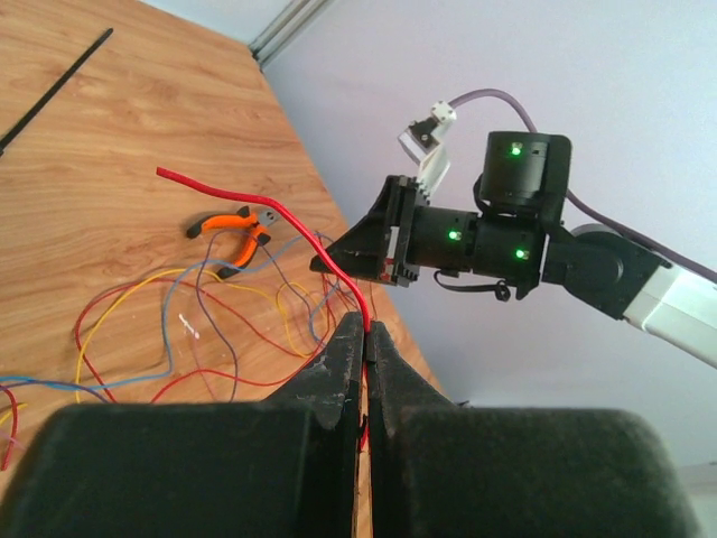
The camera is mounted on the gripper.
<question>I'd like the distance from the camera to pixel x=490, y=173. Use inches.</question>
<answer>14.3 in.</answer>
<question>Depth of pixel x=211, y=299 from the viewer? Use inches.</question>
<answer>16.2 in.</answer>
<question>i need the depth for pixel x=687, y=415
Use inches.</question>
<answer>25.2 in.</answer>
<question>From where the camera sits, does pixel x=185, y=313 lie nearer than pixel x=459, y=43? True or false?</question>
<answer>True.</answer>
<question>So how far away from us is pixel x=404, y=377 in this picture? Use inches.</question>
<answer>3.7 in.</answer>
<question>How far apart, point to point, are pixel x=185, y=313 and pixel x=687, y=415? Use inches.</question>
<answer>27.9 in.</answer>
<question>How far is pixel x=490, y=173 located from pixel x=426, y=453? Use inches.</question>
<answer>14.1 in.</answer>
